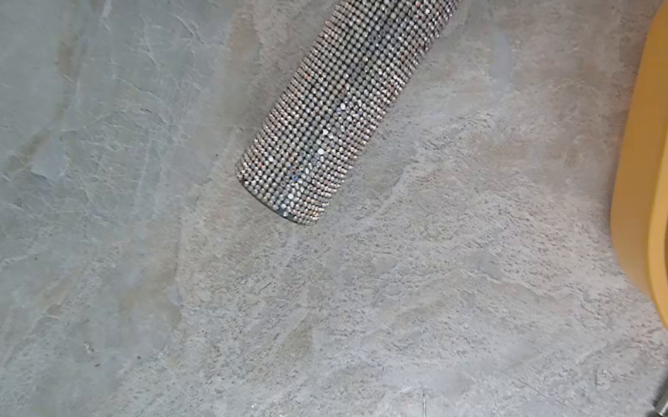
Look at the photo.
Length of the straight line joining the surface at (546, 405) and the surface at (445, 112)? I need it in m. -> 0.136 meters
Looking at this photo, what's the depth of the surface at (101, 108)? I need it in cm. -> 24.2 centimeters
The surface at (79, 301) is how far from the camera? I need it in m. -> 0.256 meters
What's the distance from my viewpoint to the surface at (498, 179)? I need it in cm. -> 22.2 centimeters
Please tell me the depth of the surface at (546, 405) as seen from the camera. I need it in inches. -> 9.2 inches
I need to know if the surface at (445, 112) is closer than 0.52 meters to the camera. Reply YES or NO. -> YES
